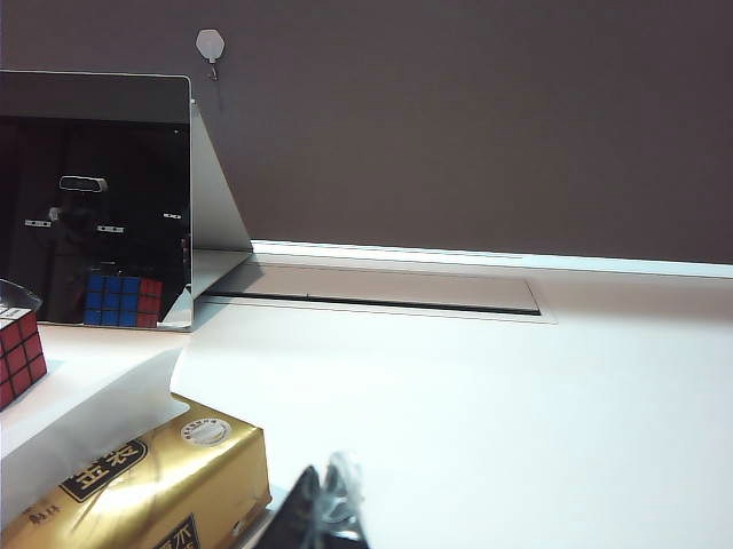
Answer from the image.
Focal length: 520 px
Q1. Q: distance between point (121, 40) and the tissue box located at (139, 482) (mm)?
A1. Looks like 528 mm.

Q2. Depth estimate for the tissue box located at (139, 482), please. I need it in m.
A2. The camera is 0.242 m from the tissue box located at (139, 482).

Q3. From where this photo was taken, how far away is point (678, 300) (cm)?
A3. Depth: 59.4 cm.

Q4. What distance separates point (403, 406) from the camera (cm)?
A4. Maybe 40.0 cm.

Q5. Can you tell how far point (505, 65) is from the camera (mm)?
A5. That's 574 mm.

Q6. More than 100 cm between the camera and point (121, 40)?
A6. no

